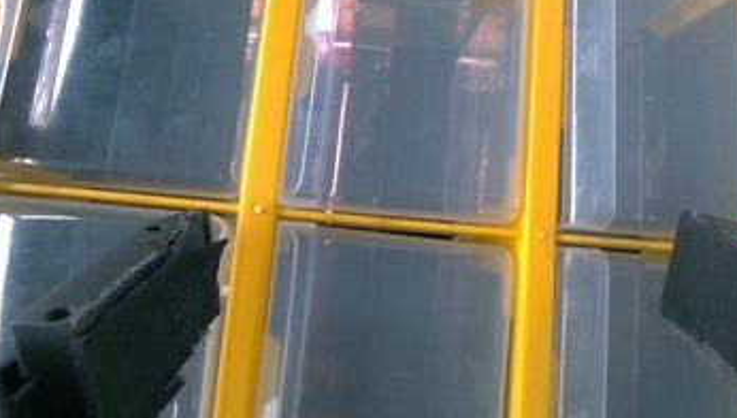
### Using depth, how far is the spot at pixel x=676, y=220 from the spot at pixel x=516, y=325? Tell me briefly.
Close to 7.6 cm.

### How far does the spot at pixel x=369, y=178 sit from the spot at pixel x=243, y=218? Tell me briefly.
Roughly 4.3 cm in a straight line.

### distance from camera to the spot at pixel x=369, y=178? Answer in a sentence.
It's about 15.7 cm away.

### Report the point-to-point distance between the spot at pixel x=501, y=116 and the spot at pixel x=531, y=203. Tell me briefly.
roughly 3.3 cm

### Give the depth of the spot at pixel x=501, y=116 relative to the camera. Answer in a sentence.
It's about 16.4 cm away.

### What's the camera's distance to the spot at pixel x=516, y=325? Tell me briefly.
Looks like 15.6 cm.

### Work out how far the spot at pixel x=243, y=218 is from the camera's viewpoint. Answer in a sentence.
It's 15.0 cm away.

